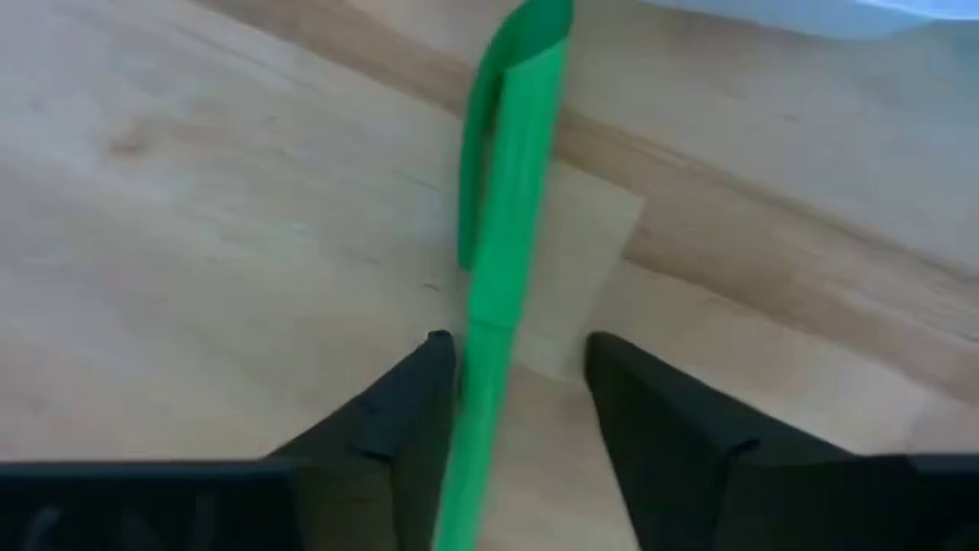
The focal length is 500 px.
| distance, fingertips to the green marker at (505, 230) | 36 mm |
